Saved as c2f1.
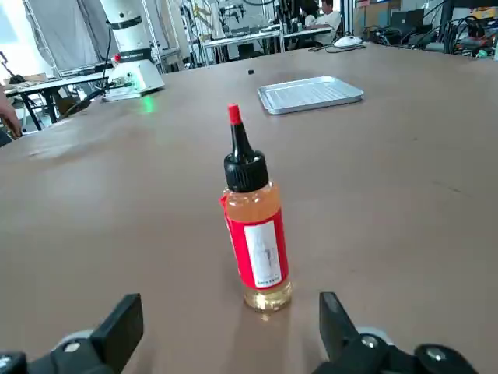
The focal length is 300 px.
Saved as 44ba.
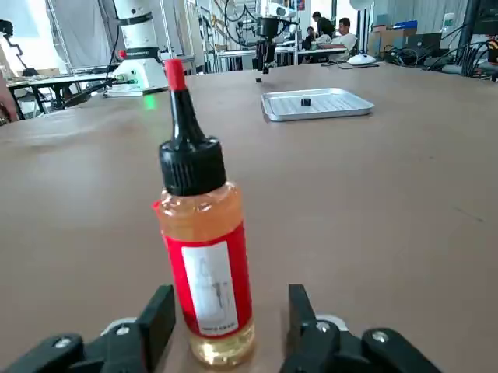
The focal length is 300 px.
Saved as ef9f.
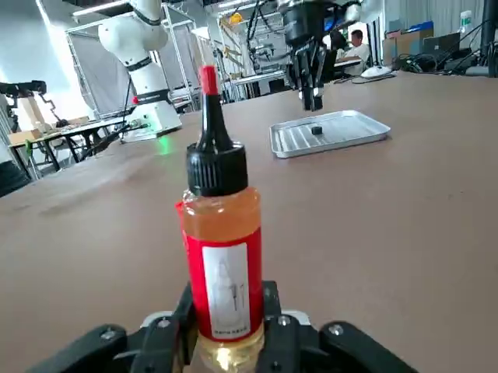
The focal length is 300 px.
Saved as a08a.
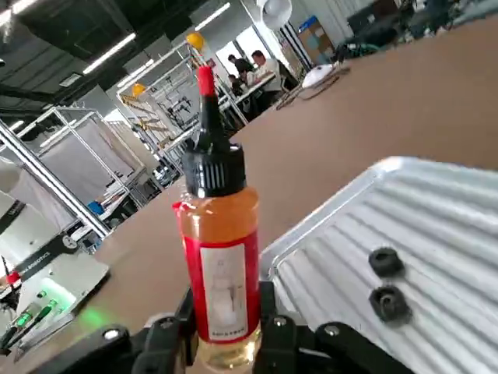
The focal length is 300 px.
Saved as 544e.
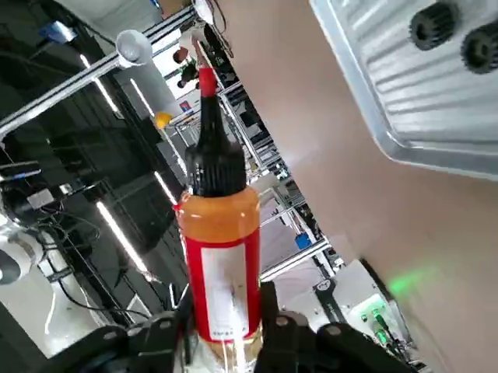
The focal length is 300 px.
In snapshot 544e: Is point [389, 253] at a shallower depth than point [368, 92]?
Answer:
No.
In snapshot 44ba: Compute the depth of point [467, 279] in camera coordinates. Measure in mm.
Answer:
173 mm.
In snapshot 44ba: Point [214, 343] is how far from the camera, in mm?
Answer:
130 mm.
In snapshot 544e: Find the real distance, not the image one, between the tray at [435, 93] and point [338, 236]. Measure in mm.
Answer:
814 mm.
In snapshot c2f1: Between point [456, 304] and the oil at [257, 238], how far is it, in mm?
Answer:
126 mm.
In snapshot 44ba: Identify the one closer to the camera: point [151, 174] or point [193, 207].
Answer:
Point [193, 207].
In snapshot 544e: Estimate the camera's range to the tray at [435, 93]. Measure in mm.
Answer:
201 mm.
